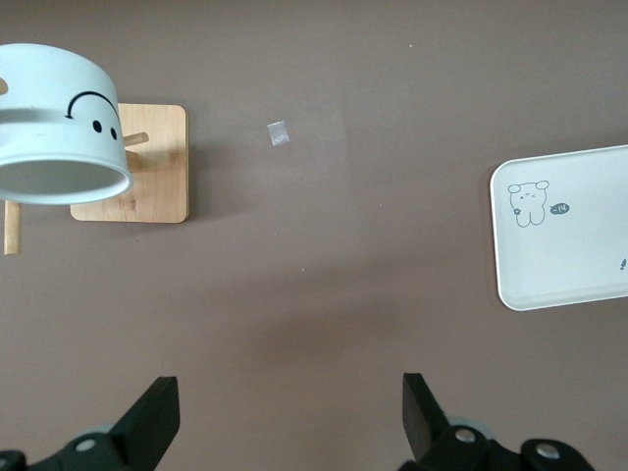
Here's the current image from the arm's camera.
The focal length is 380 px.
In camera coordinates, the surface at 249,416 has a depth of 22.5 in.
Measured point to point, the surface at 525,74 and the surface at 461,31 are 4.2 in apart.
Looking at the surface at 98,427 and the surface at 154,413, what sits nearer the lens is the surface at 154,413.
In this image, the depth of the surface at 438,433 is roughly 4.4 in.
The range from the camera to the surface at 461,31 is 20.3 in.
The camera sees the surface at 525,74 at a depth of 20.6 in.
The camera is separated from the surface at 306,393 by 22.4 in.
